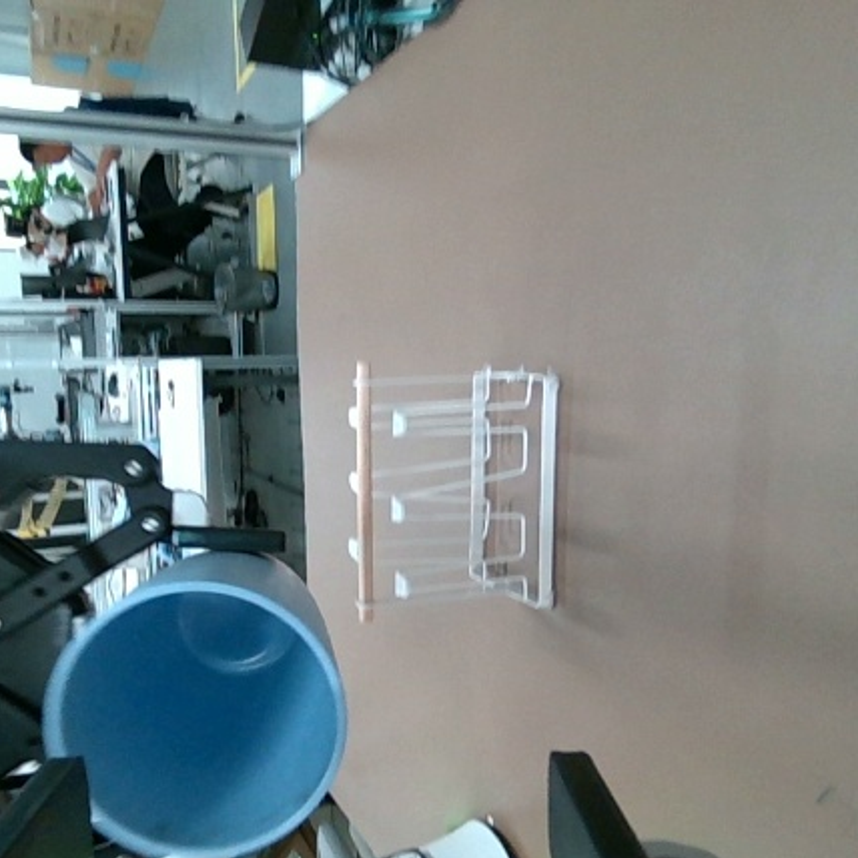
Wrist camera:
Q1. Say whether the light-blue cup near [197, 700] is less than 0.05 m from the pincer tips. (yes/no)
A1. no

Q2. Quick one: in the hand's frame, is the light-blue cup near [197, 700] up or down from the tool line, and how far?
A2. down 0.025 m

